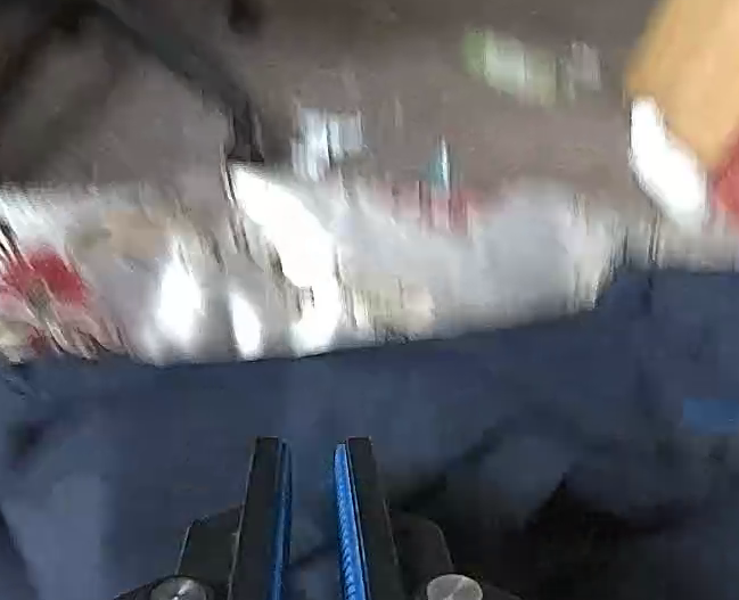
(1) Between pixel <55, 128> and the navy padded jacket at <47, 512>, what's closest to the camera?
Solution: The navy padded jacket at <47, 512>.
(2) Find how much deeper pixel <715, 56> is than pixel <350, 525> in this image. Don't use digits.
Solution: One hundred eight centimetres.
(3) what is distance of pixel <177, 462> to the camera
Don't use digits.
Solution: Eighteen centimetres.
(4) Please tell me whether pixel <150, 181> or pixel <233, 235> is farther from the camera.
Solution: Pixel <150, 181>.
(5) Distance of pixel <379, 238> from the lens? Don't use digits.
Solution: Thirty-four centimetres.
(6) Calculate the distance from pixel <177, 462> to the navy padded jacket at <47, 512>. Don't use digits.
Solution: Four centimetres.
(7) Say how far pixel <350, 525> is from pixel <379, 238>. Don't use digits.
Solution: Twenty-five centimetres.
